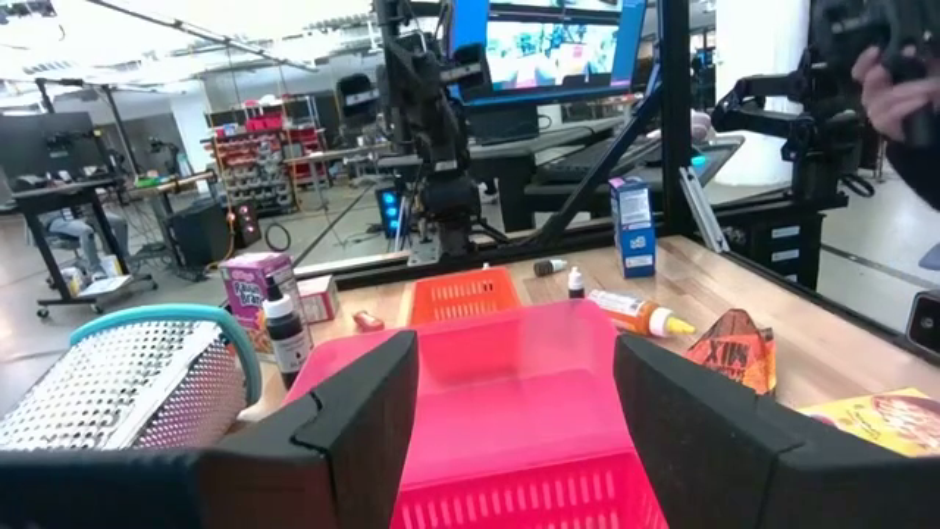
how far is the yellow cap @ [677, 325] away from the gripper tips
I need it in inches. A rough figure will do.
about 15 inches

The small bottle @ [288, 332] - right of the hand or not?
no

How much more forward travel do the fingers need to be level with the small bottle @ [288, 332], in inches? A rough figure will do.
about 13 inches

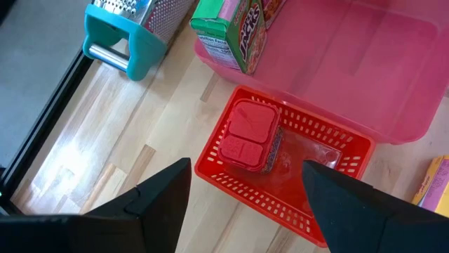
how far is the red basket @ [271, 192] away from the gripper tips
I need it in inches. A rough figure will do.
about 7 inches

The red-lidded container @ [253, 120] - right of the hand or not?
yes

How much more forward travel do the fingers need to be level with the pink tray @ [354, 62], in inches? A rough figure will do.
about 8 inches

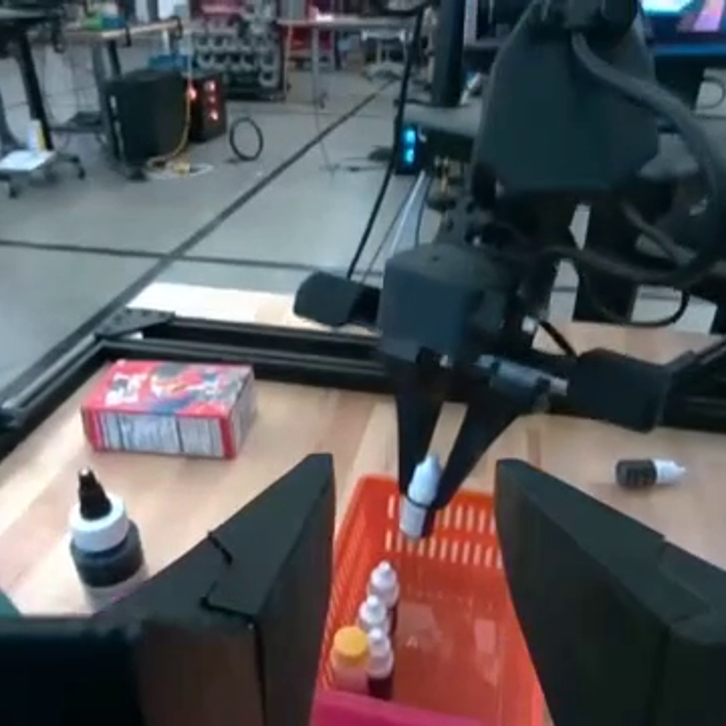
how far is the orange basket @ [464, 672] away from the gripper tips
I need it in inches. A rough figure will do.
about 11 inches

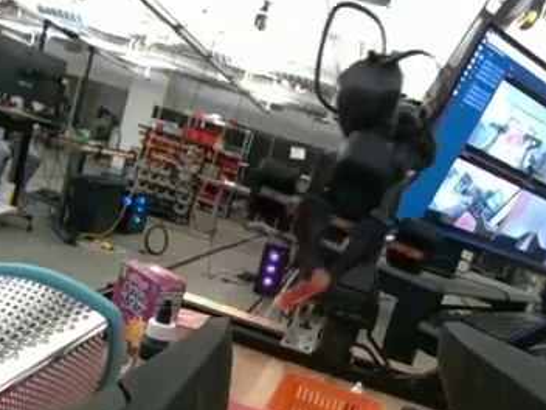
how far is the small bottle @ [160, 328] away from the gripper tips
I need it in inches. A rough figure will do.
about 16 inches

